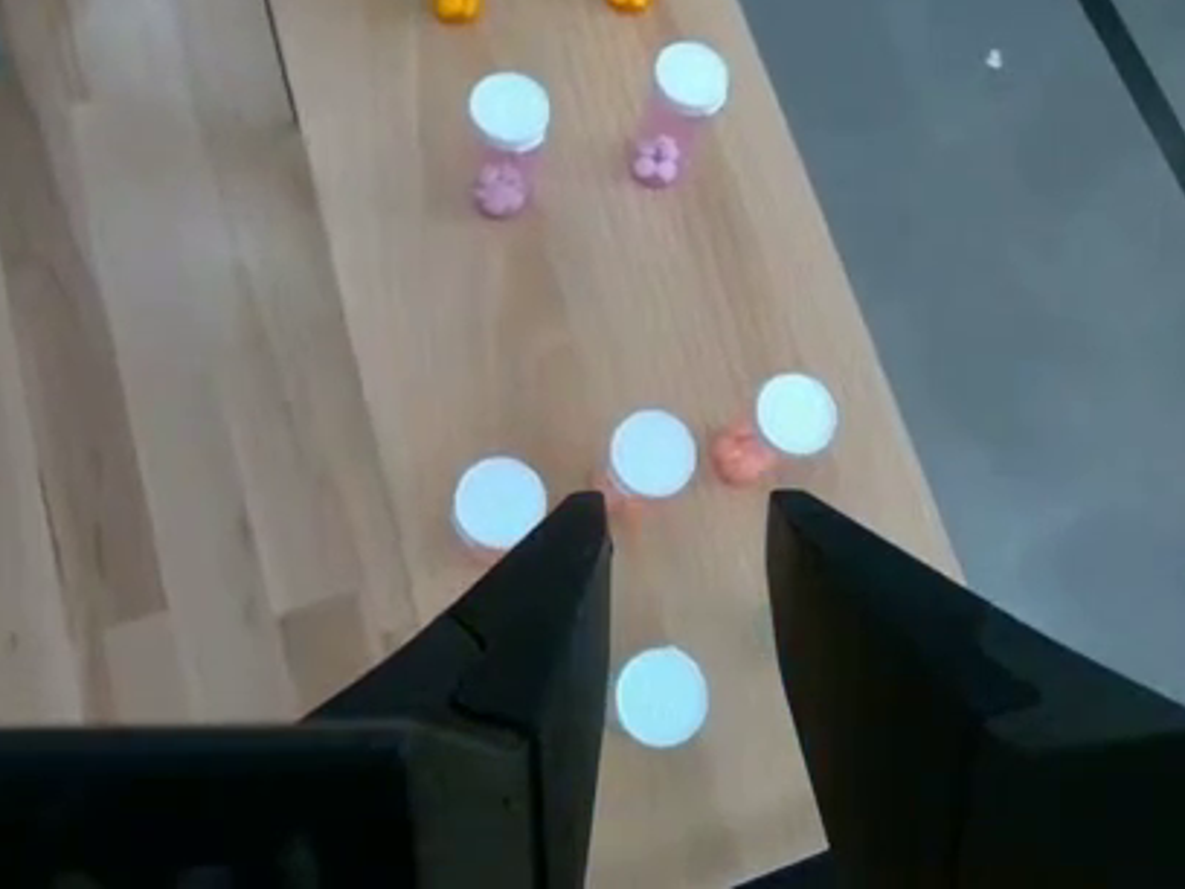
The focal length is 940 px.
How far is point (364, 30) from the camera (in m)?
0.379
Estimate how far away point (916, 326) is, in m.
1.520
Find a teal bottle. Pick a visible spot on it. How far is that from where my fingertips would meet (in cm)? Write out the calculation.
Where the fingertips would meet: at (703, 524), depth: about 10.9 cm
Teal bottle: at (663, 695), depth: about 25.8 cm
Ahead = object depth - fingertip depth = 25.8 - 10.9 = 14.9 cm
Right of the fingertips: about 0.3 cm
Down from the fingertips: about 7.2 cm
Straight-line distance = sqrt(ahead^2 + right^2 + down^2) = sqrt(14.9^2 + 0.3^2 + 7.2^2) = 16.6 cm
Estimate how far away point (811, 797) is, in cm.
31.9
